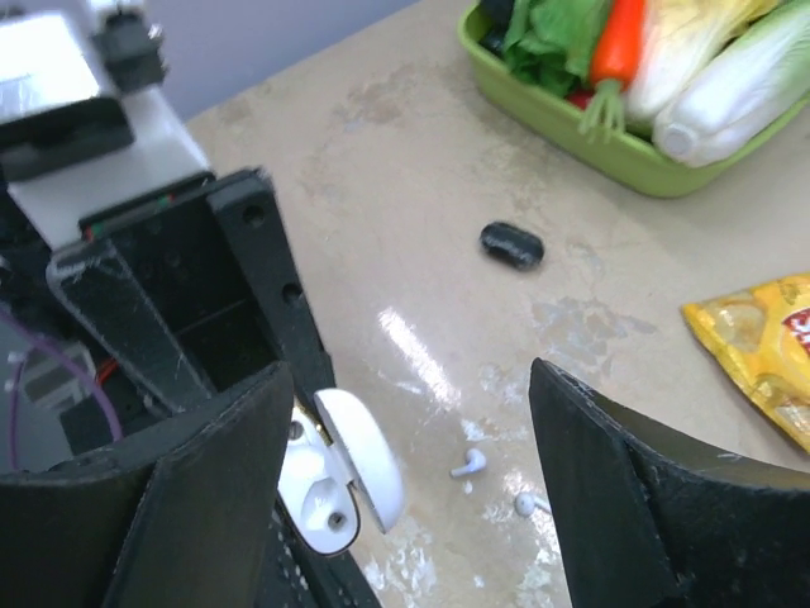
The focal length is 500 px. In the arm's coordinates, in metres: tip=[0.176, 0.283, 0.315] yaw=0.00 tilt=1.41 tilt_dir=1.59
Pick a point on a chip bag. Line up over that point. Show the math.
Chip bag: pixel (754, 329)
Spot straight below the gripper: (448, 519)
Offset right in the picture ≈ 0.277 m
Offset up in the picture ≈ 0.148 m
Picture right, in the arm's axes = (cos(yaw), sin(yaw)) = (cos(0.00), sin(0.00)) = (1.000, 0.000)
Picture up, in the arm's axes = (-sin(yaw), cos(yaw)) = (0.000, 1.000)
Move = offset right × picture right + offset up × picture up = 0.277 × (1.000, 0.000) + 0.148 × (0.000, 1.000) = (0.277, 0.148) m
Target = tip + move = (0.176, 0.283) + (0.277, 0.148) = (0.453, 0.431) m
Distance to move = √(0.277² + 0.148²) = 0.314 m
Already lined up (within 0.02 m)? 0.314 ≥ 0.02, so no
